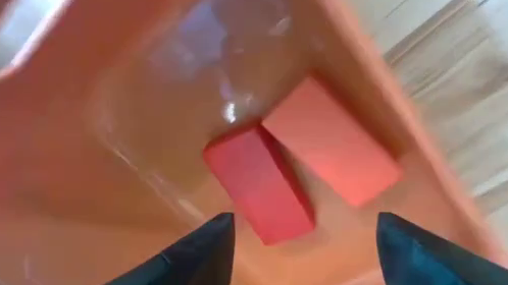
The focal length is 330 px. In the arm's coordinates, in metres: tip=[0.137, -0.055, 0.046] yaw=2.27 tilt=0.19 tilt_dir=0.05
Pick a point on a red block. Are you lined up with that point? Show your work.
Red block: pixel (259, 185)
Spot straight below the gripper: (312, 169)
Offset right in the image ≈ -0.025 m
Offset up in the image ≈ -0.012 m
Image right, in the arm's axes = (cos(yaw), sin(yaw)) = (cos(2.27), sin(2.27)) = (-0.644, 0.765)
Image up, in the arm's axes = (-sin(yaw), cos(yaw)) = (-0.765, -0.644)
Move = offset right × image right + offset up × image up = -0.025 × (-0.644, 0.765) + (-0.012) × (-0.765, -0.644) = (0.025, -0.011) m
New position = tip + move = (0.137, -0.055) + (0.025, -0.011) = (0.162, -0.066) m
Distance to move = √(0.025² + (-0.011)²) = 0.027 m
Lined up (within 0.02 m)? 0.027 ≥ 0.02, so no
